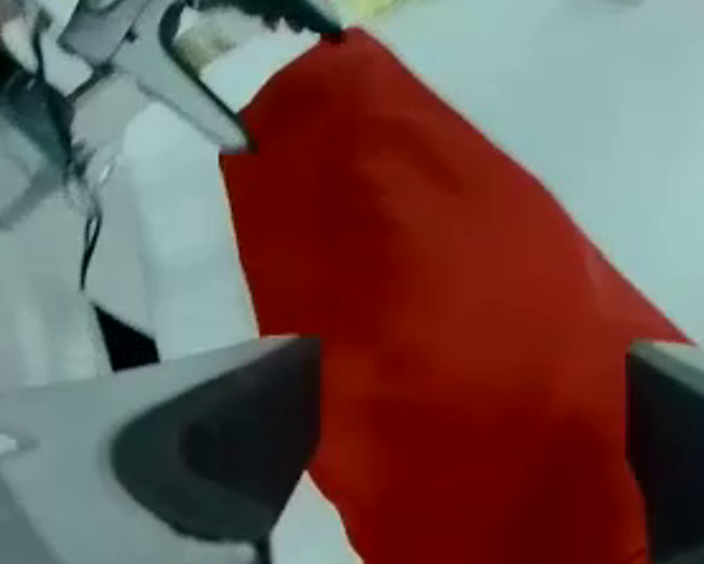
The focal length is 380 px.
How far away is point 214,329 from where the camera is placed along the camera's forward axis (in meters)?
0.267

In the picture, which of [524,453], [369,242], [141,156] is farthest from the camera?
[141,156]

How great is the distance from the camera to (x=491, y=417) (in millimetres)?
164

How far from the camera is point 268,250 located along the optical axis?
0.839ft

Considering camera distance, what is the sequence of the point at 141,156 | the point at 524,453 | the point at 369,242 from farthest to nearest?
the point at 141,156 > the point at 369,242 > the point at 524,453

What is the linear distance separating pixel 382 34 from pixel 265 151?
221 millimetres

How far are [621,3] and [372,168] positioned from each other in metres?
0.332

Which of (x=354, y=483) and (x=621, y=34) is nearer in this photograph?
(x=354, y=483)

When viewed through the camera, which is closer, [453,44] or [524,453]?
[524,453]

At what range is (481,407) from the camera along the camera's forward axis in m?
0.167

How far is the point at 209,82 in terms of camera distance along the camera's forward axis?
0.467 metres

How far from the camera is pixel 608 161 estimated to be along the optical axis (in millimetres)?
203

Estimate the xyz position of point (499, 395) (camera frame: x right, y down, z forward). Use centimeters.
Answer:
(6.1, 5.2, 16.5)

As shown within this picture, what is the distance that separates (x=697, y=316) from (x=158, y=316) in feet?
1.121

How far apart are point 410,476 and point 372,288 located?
92mm

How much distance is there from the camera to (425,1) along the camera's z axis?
1.223 ft

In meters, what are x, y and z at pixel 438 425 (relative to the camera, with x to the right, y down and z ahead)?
(0.036, 0.065, 0.174)

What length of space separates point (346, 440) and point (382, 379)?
0.034m

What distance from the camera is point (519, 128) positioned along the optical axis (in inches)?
9.49

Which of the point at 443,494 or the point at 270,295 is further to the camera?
the point at 270,295

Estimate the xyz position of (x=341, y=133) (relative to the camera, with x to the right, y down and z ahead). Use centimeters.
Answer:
(-0.9, -9.5, 24.1)

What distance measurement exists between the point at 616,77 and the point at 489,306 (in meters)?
0.225

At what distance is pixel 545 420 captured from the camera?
15.4 centimetres
